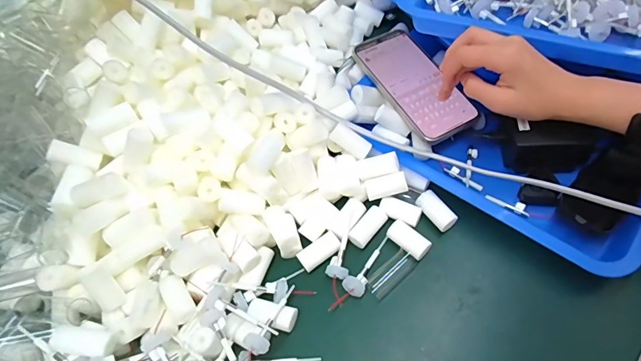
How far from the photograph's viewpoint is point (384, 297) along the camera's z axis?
0.35 m

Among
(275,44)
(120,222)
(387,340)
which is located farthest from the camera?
(275,44)

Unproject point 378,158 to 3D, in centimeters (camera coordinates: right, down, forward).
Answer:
(5.9, -2.1, 39.0)

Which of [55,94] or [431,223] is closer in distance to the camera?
[431,223]

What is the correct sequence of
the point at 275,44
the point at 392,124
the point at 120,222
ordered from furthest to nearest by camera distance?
the point at 275,44 → the point at 392,124 → the point at 120,222

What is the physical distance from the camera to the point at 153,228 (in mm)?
373

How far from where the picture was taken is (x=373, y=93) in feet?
1.46

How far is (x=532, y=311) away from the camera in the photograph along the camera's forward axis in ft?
1.08

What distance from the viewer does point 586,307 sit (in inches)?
12.61

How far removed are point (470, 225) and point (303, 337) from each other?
0.19 meters

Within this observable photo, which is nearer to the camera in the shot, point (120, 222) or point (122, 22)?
point (120, 222)

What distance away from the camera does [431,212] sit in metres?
0.38

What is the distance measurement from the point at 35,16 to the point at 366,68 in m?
0.38

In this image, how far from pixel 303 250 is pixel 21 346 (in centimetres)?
23.8

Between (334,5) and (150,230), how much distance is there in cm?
36.6

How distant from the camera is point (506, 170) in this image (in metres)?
0.40

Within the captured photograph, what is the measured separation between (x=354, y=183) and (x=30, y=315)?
1.034 ft

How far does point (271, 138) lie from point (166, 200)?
112 millimetres

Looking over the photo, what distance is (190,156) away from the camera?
0.40m

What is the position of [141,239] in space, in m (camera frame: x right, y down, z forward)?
(-0.154, 0.052, 0.371)

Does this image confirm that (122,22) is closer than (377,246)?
No

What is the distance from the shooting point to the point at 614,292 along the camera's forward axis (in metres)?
0.32

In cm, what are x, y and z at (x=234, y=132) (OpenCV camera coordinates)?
(-7.7, -4.4, 38.9)
